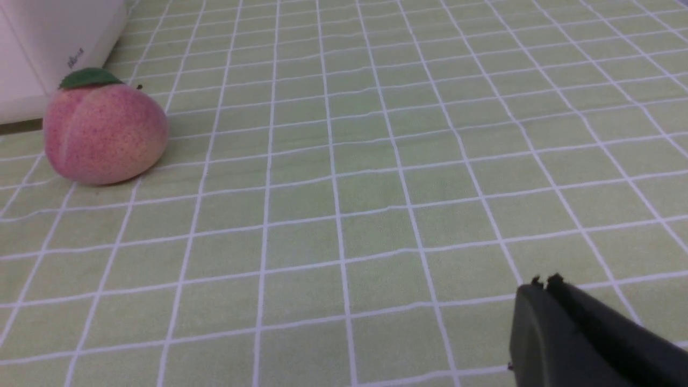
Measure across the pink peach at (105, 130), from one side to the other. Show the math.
Real size ≈ 6.8 cm
Opposite edges: (102, 85), (110, 183)
Size in the image = sqrt((110 - 102)^2 + (183 - 85)^2) = 98 px
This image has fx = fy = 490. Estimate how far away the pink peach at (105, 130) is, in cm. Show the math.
Depth = focal length * real size / size in the image = 490 * 6.8 / 98 = 34.0 cm
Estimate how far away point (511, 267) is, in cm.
27.0
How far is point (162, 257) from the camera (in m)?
0.30
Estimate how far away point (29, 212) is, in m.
0.35
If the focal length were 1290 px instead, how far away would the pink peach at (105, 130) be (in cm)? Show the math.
Depth = focal length * real size / size in the image = 1290 * 6.8 / 98 = 89.5 cm
